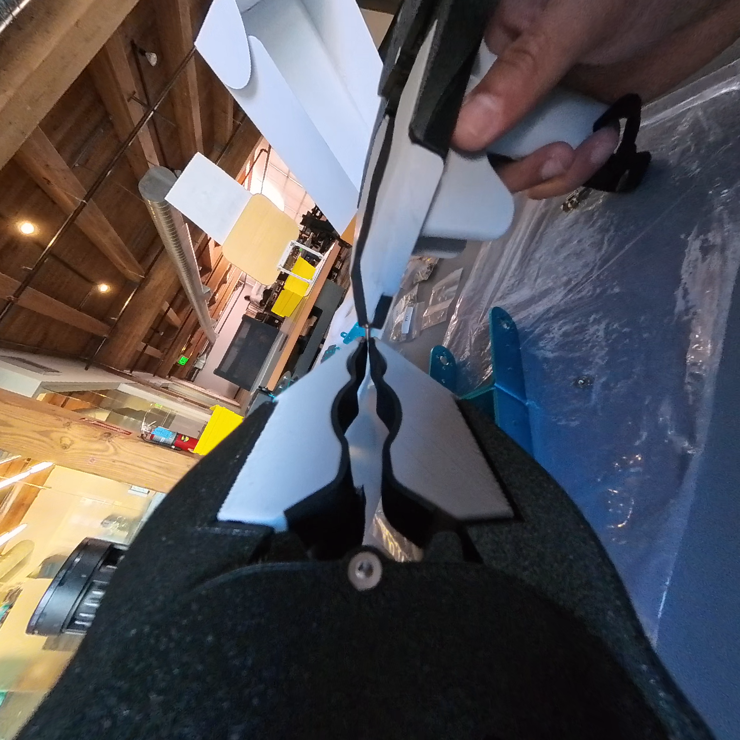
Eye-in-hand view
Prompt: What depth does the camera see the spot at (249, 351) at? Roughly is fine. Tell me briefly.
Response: 204 cm, roughly.

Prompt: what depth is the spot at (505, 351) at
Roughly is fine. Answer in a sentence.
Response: That's 18 cm.

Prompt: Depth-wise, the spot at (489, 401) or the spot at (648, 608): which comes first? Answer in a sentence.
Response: The nearer one is the spot at (648, 608).

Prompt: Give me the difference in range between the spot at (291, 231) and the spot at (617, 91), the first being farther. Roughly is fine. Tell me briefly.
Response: by 123 cm

